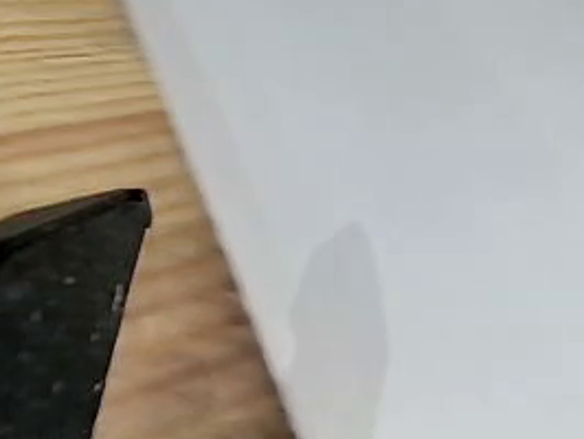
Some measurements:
Q: Tell me the distance from the viewpoint to the point at <341, 301>.
A: 15.9 cm
Q: Tell me the distance from the viewpoint to the point at <260, 396>.
A: 13.4 cm
Q: Tell me the distance from the viewpoint to the point at <541, 330>.
A: 16.6 cm
Q: Tell me the distance from the viewpoint to the point at <510, 426>.
A: 15.1 cm
Q: Tell me the distance from the viewpoint to the point at <347, 374>.
A: 15.1 cm
Q: Tell me the distance from the viewpoint to the point at <321, 394>.
A: 14.7 cm
Q: Could you estimate how far the point at <525, 288> is from the camera?
A: 17.1 cm
